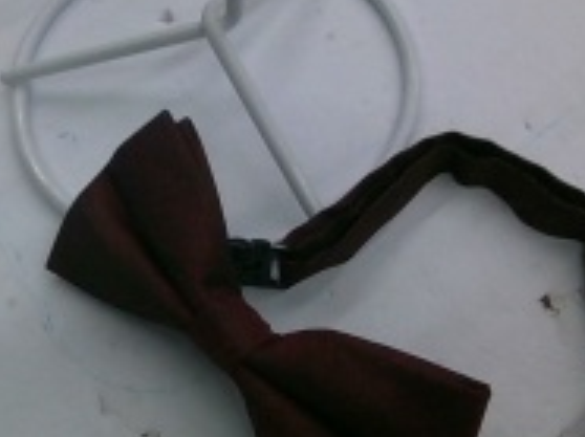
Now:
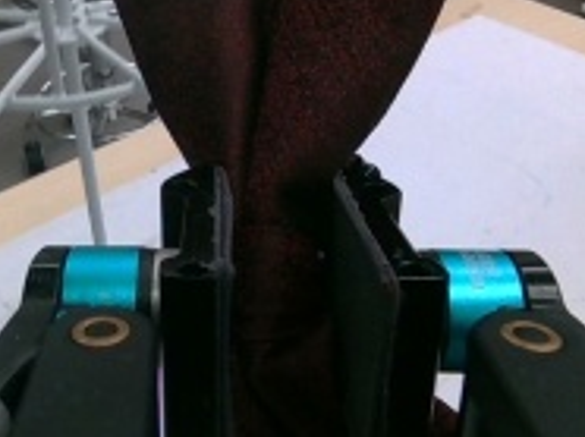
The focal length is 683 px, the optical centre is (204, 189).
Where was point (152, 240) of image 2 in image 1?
out of view
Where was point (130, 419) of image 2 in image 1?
on the gripper
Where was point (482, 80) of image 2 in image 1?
out of view
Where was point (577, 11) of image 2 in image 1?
out of view
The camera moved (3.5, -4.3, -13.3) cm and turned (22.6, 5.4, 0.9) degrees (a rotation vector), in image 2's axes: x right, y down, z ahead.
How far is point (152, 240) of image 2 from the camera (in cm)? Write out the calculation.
Same point in image 1: out of view, so can't triangulate
Depth ≈ 43.8 cm
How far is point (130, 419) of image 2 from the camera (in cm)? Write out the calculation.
Same point in image 1: it moves with the camera, so can't triangulate
Depth ≈ 5.8 cm
